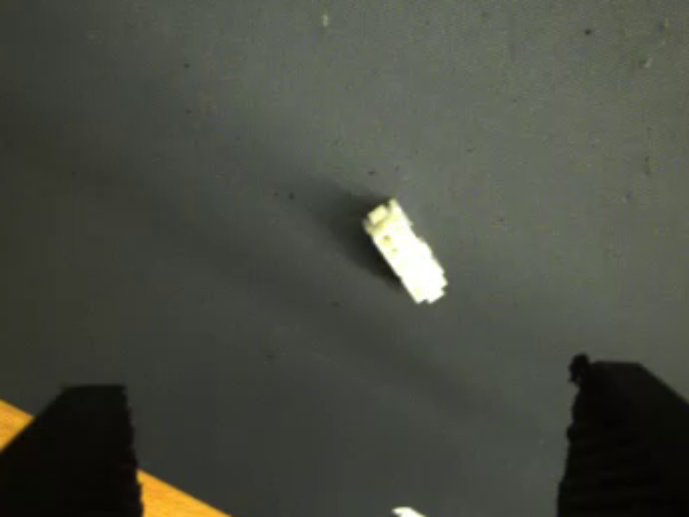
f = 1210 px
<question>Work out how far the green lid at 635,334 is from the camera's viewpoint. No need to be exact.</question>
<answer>I don't see any green lid in this image.</answer>
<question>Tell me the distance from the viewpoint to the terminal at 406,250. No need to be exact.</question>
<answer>roughly 27 centimetres</answer>
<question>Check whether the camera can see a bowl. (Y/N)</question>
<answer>N</answer>
